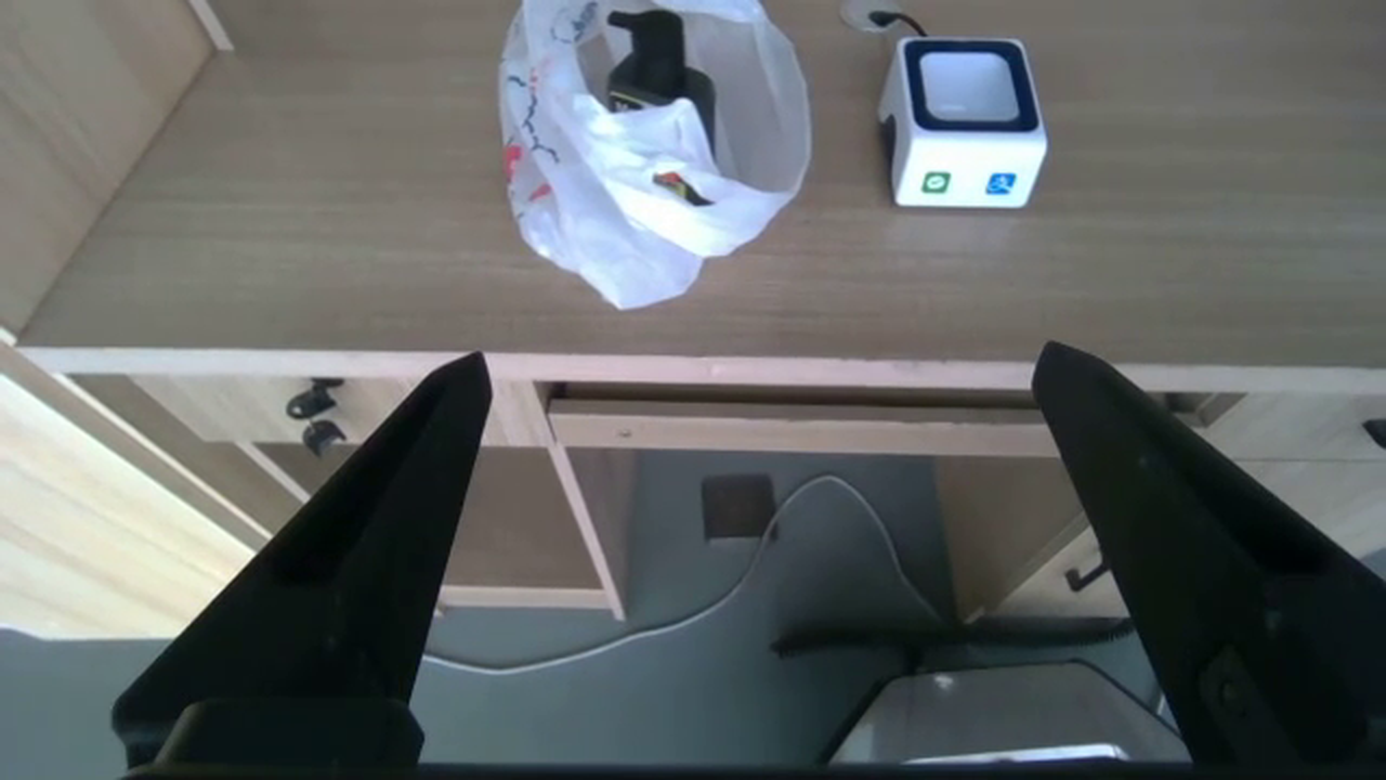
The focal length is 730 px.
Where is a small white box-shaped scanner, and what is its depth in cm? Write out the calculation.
Position in the image: (960, 105)
Edges: (882, 122), (1042, 122)
Size in pixels = 1042 - 882 = 160 px
Actual size ~ 10.3 cm
Distance = focal length * actual size / size in pixels = 730 * 10.3 / 160 = 47.0 cm
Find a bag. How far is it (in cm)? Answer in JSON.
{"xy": [609, 172], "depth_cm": 36.6}
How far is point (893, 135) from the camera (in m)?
0.509
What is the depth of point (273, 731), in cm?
6.8
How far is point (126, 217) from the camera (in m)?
0.510
